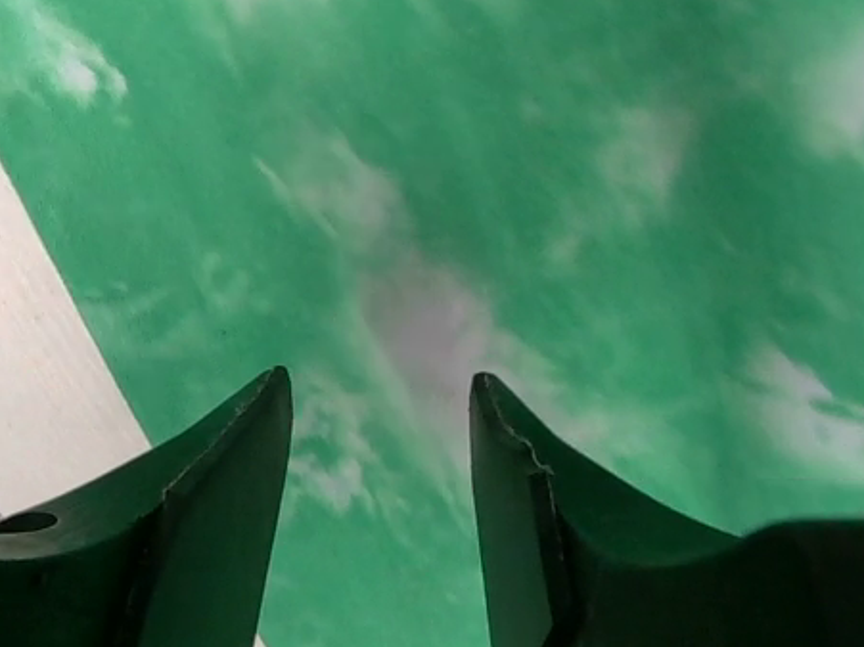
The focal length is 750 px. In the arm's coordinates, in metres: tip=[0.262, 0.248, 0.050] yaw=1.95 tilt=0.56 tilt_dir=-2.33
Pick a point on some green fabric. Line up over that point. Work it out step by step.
Green fabric: at (633, 125)
Where the gripper would land: (414, 337)
Offset right in the picture ≈ 0.043 m
Offset up in the picture ≈ 0.049 m
Picture right, in the arm's axes = (cos(yaw), sin(yaw)) = (cos(1.95), sin(1.95)) = (-0.370, 0.929)
Picture up, in the arm's axes = (-sin(yaw), cos(yaw)) = (-0.929, -0.370)
Move = offset right × picture right + offset up × picture up = 0.043 × (-0.370, 0.929) + 0.049 × (-0.929, -0.370) = (-0.061, 0.022) m
New position = tip + move = (0.262, 0.248) + (-0.061, 0.022) = (0.201, 0.270) m
Distance to move = √((-0.061)² + 0.022²) = 0.065 m
Lined up already (within 0.02 m)? 0.065 ≥ 0.02, so no
